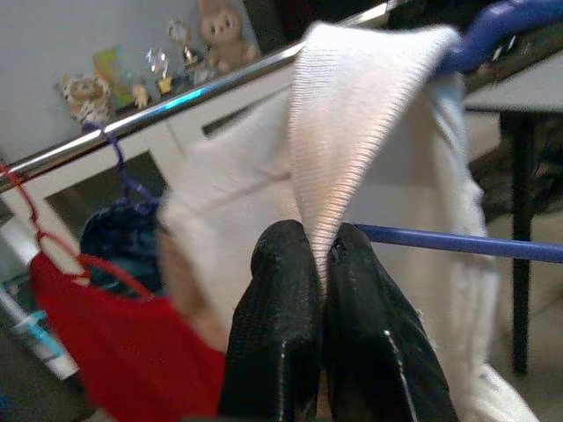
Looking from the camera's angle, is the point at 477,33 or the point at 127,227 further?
the point at 127,227

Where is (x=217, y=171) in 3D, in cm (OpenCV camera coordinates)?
(-2.6, -1.8, 14.1)

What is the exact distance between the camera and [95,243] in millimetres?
474

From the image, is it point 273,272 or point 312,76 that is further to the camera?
point 312,76

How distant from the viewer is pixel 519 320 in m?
0.805

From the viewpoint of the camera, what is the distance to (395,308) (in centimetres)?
6.4

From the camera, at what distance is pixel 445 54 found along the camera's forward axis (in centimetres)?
8.9

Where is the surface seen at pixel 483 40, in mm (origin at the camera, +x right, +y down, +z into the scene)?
(48, -43, 85)

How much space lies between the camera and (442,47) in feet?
0.289

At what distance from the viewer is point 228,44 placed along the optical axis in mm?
1053

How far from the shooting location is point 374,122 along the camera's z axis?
0.081m

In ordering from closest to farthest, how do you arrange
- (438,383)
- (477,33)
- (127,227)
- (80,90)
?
(438,383) < (477,33) < (127,227) < (80,90)

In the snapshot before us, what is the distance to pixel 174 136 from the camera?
783 mm

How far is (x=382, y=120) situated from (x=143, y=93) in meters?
1.070

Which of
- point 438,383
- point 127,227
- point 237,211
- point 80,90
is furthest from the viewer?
point 80,90

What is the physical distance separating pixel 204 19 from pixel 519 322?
3.708 feet

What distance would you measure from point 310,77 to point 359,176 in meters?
0.035

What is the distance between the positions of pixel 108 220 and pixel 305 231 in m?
0.442

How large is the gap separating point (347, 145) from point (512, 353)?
1.025 metres

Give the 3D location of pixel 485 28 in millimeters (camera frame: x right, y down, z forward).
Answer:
(48, -45, 83)

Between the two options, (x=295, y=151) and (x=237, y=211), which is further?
(x=237, y=211)

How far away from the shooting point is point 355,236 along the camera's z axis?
0.264ft
